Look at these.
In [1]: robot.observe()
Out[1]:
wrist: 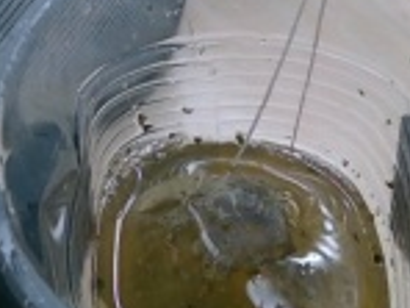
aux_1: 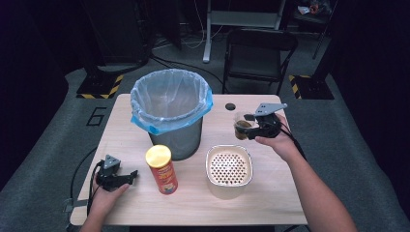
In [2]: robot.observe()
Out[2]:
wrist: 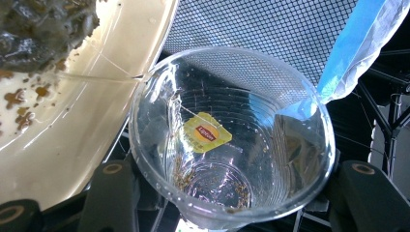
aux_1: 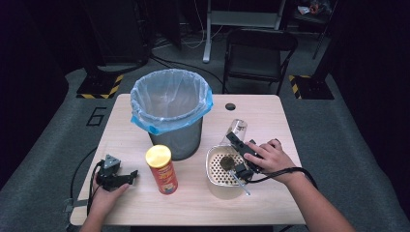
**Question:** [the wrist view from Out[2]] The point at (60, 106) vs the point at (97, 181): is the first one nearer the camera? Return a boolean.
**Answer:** False

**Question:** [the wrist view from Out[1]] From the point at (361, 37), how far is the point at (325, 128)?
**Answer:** 3.3 cm.

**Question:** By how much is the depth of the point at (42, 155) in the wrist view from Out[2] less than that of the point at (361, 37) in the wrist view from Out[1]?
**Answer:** 4.3 cm.

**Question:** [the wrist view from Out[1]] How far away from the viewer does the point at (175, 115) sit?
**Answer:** 15.6 cm.

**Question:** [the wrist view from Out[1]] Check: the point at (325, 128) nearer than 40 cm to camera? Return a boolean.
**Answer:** True

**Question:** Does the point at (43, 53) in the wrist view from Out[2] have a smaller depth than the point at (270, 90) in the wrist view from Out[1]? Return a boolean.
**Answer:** True

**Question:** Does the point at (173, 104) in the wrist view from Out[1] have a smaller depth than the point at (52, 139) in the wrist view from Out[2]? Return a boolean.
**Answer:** False

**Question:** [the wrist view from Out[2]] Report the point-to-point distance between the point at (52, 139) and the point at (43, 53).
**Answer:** 3.8 cm.

